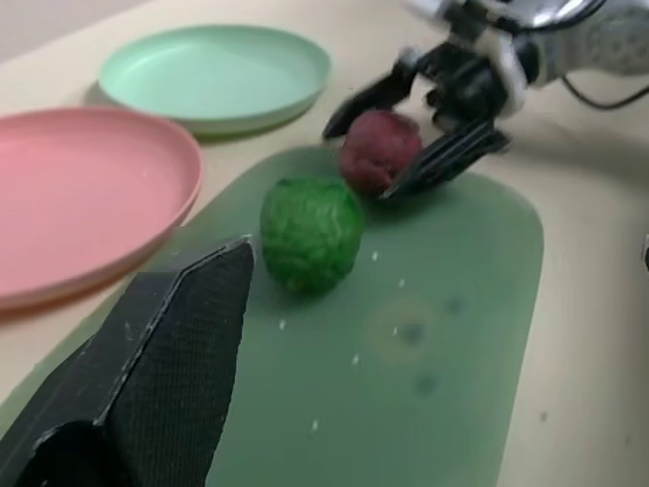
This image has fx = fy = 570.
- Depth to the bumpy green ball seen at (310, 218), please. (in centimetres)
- about 27.1 cm
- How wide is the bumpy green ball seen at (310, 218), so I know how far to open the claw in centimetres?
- about 4.9 cm
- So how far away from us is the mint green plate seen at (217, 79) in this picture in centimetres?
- about 49.6 cm
